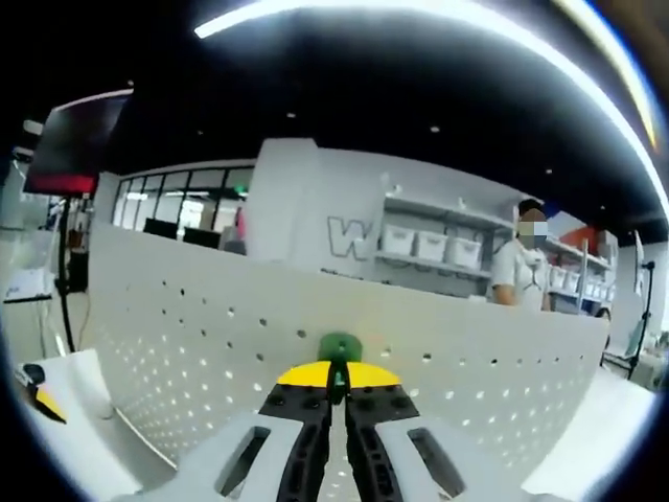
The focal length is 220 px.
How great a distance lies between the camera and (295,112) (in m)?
2.10

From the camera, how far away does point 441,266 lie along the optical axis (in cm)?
191.9

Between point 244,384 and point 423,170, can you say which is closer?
point 244,384

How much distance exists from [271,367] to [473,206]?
291.0 cm

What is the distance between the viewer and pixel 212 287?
137 mm

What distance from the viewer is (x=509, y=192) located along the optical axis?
2275 mm

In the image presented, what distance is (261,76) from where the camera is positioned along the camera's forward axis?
1.55 metres

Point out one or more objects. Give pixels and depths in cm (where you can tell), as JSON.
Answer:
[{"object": "green hook", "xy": [340, 348], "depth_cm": 11.8}, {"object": "person", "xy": [517, 267]}, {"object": "plate", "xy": [209, 324], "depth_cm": 13.7}]

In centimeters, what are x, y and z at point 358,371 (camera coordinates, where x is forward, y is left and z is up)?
(9.4, -0.9, -5.3)

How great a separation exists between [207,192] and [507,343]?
4.18m

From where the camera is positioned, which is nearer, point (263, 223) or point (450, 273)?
point (450, 273)

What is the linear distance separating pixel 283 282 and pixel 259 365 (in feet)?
0.20

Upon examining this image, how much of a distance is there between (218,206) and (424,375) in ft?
12.77

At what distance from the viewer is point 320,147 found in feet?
8.98

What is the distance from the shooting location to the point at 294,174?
2641mm

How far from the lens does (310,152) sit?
2636 millimetres

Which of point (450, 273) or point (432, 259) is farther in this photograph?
point (450, 273)

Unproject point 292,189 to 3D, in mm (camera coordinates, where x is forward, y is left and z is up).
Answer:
(2631, 575, 853)
